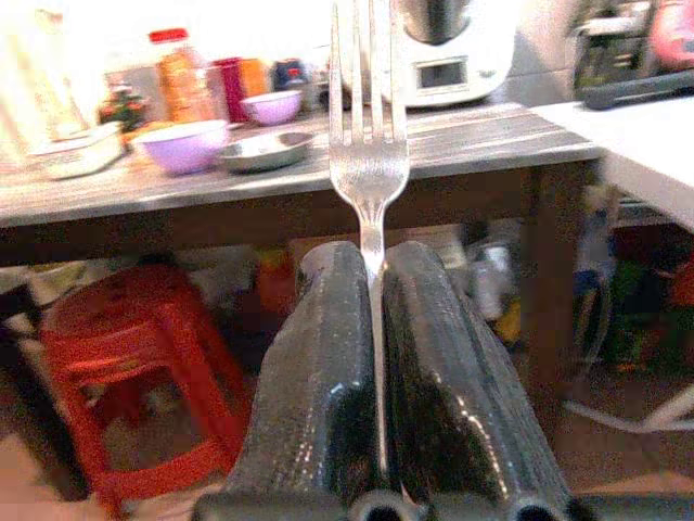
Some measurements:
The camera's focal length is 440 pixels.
(1) Which one is less deep in the scene, pixel 299,140 or pixel 640,189?
Solution: pixel 640,189
(2) Find the distance between pixel 640,189 and pixel 194,42. Report lengths in metres. Number only.
Solution: 1.120
(3) Of pixel 635,477 and pixel 78,23, is the latter farther from the camera?
Solution: Yes
(4) Estimate the camera's range to pixel 588,52. Report lengths in metres. Number only.
Solution: 0.953
(5) Tell me the distance from the viewpoint to pixel 194,42. Report lengths in metres. Number only.
Solution: 1.167
